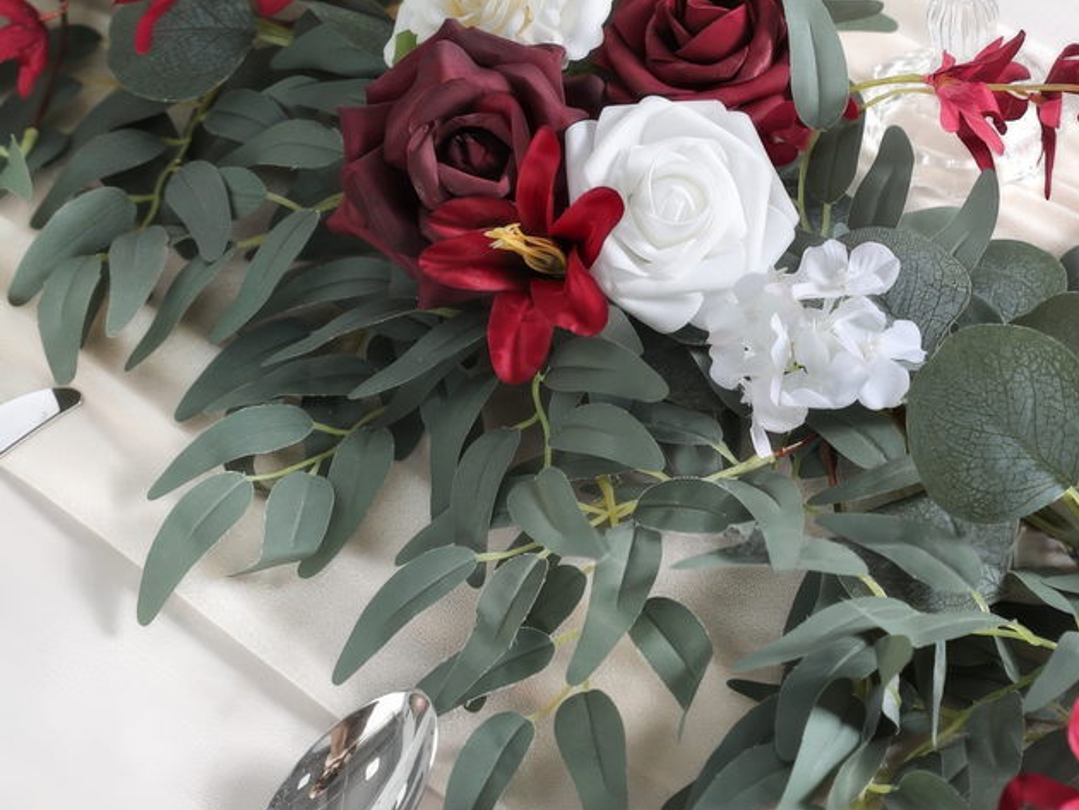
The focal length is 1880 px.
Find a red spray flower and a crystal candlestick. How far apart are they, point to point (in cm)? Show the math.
Red spray flower: pixel (526, 259), depth ≈ 58.7 cm
Crystal candlestick: pixel (954, 14), depth ≈ 71.0 cm
Difference across the image ≈ 18.2 cm
Depth difference = 71.0 − 58.7 = 12.3 cm
Total distance = √(difference across the image² + depth difference²) = √(18.2² + 12.3²) = 22.0 cm
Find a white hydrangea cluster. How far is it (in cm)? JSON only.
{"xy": [814, 336], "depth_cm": 55.8}
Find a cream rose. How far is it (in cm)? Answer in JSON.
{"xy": [680, 204], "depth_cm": 57.7}
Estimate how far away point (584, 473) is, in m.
0.601
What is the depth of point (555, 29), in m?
0.644
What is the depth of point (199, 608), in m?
0.638
